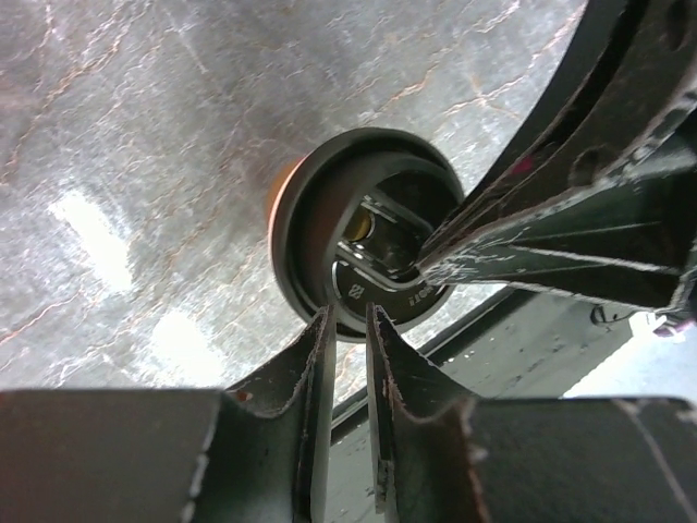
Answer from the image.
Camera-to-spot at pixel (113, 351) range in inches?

9.3 inches

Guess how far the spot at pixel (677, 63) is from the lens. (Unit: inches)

2.7 inches

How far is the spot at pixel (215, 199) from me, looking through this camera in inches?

9.3 inches

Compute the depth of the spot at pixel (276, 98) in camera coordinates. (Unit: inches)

9.2 inches

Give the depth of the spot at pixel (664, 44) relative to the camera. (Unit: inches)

2.8 inches

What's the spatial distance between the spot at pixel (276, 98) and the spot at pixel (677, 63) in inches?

7.9 inches

